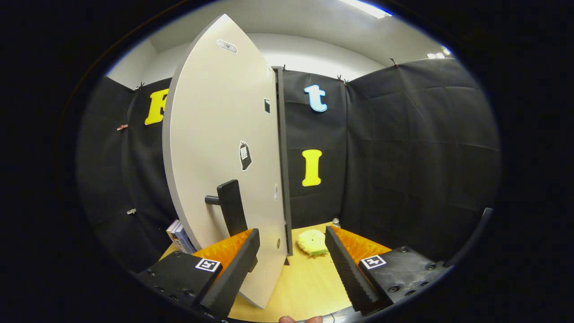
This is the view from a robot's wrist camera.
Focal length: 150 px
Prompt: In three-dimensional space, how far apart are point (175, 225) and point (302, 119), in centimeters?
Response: ~92.3 cm.

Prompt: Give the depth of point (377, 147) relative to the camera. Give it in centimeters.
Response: ~72.8 cm.

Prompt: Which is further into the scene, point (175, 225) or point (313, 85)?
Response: Point (313, 85).

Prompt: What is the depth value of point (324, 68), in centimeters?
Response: ~83.5 cm.

